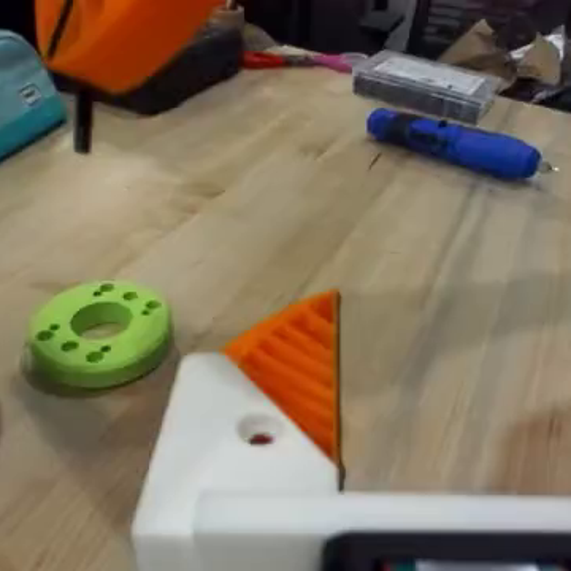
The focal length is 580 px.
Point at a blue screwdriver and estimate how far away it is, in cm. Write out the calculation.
Pixel: (492, 153)
Opposite edges: (370, 114), (549, 171)
Size in pixels = √((549 - 370)² + (171 - 114)²) = 188 px
Actual size ≈ 22.3 cm
Distance = focal length × actual size / size in pixels = 580 × 22.3 / 188 = 68.8 cm
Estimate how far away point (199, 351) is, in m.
0.39
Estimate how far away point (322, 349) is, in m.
0.17
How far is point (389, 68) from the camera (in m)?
0.83
